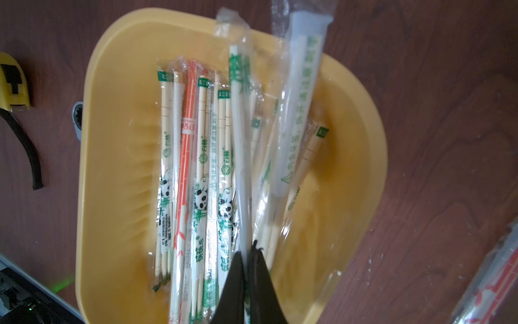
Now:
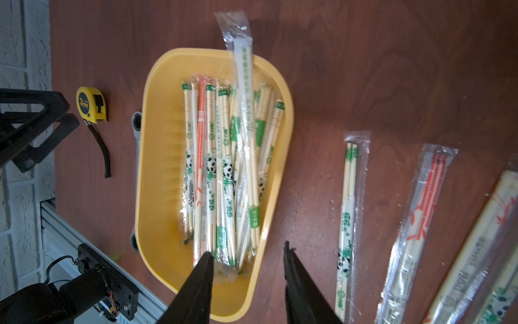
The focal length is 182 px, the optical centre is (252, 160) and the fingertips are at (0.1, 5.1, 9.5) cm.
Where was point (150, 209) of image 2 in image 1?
[101, 253]
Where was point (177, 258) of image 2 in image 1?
[144, 312]
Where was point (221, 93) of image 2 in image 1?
[223, 94]
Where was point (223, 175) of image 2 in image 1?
[218, 215]
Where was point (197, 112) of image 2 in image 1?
[181, 119]
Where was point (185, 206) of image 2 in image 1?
[158, 246]
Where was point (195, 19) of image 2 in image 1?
out of view
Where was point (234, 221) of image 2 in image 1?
[230, 275]
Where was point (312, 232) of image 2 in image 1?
[335, 293]
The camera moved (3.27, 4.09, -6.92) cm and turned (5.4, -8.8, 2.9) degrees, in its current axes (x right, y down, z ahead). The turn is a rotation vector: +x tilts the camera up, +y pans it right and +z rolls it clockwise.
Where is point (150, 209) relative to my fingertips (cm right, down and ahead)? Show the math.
Match in image 1: (101, 253)
Lens distortion: small
Without the rotation = (101, 253) rotated by (-5.4, 8.8, -2.9) degrees = (142, 271)
Disparity in y = 271 − 209 = 62 px
Pixels from centre = 271 − 160 = 111 px
Depth = (focal length × move down − pixels from centre × move ahead) / disparity = (182 × 4.09 − 111 × (-6.92)) / 62 = (744.38 − (-768.12)) / 62 = 1512.5 / 62 = 24.4 cm
Right of the camera ≈ -13.7 cm
Down from the camera ≈ 6.2 cm
From the fingertips = (right, down, depth) − fingertips = (-13.7, 6.2, 24.4) − (0.1, 5.1, 9.5) = (-13.8, 1.1, 14.9) cm
If I closed now, would that point be between the fingertips? no
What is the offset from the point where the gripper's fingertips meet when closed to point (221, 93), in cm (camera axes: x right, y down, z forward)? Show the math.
Match in image 1: (223, 94)
Lens distortion: small
Without the rotation = (223, 94) rotated by (-5.4, 8.8, -2.9) degrees = (249, 114)
Disparity in x = 249 − 221 = 28 px
Pixels from centre = 249 − 252 = -3 px
Depth = (focal length × move right − pixels from centre × move ahead) / disparity = (182 × 3.27 − (-3) × (-6.92)) / 28 = (595.14 − 20.76) / 28 = 574.38 / 28 = 20.5 cm
Right of the camera ≈ -3.5 cm
Down from the camera ≈ -7.1 cm
From the fingertips = (right, down, depth) − fingertips = (-3.5, -7.1, 20.5) − (0.1, 5.1, 9.5) = (-3.6, -12.2, 11.0) cm
If I closed now, would that point be between the fingertips? no
